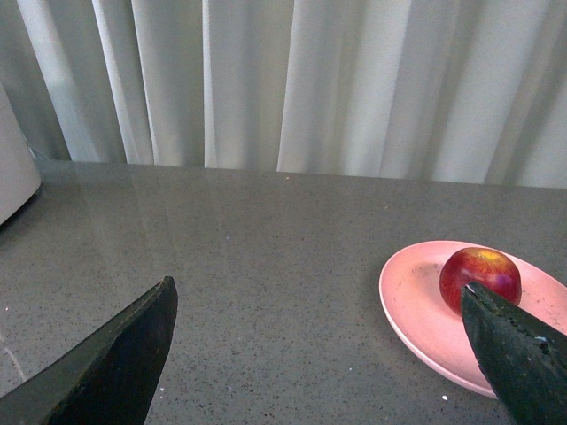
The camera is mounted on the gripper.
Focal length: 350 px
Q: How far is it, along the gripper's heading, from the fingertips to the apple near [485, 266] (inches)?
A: 8.5 inches from the fingertips.
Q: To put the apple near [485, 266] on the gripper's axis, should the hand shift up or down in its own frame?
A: For pointing at the apple near [485, 266], the required vertical shift in gripper coordinates is down.
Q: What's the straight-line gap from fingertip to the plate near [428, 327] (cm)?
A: Close to 33.6 centimeters.
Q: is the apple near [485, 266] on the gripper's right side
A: yes
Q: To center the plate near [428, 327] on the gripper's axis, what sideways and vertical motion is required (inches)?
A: Go 5.9 inches to the right and 8.9 inches down.
